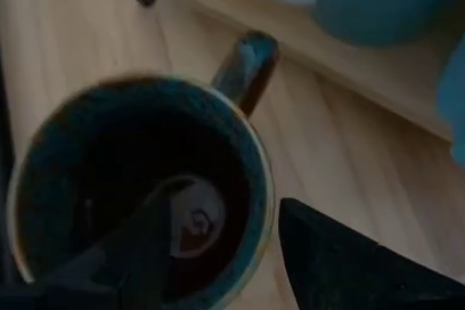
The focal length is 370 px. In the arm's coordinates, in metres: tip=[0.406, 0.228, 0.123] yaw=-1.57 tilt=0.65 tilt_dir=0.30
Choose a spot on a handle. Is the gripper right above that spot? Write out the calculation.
Handle: at (244, 63)
Where the gripper would land: (261, 236)
Error right in the image ≈ 0.004 m
Error up in the image ≈ 0.061 m
Image right, in the arm's axes = (cos(yaw), sin(yaw)) = (cos(-1.57), sin(-1.57)) = (0.001, -1.000)
Image up, in the arm's axes = (-sin(yaw), cos(yaw)) = (1.000, 0.001)
Move = error right × image right + error up × image up = 0.004 × (0.001, -1.000) + 0.061 × (1.000, 0.001) = (0.061, -0.004) m
Target = tip + move = (0.406, 0.228) + (0.061, -0.004) = (0.467, 0.224) m
Length of the move = √(0.061² + (-0.004)²) = 0.061 m
Lined up (within 0.02 m)? 0.061 ≥ 0.02, so no
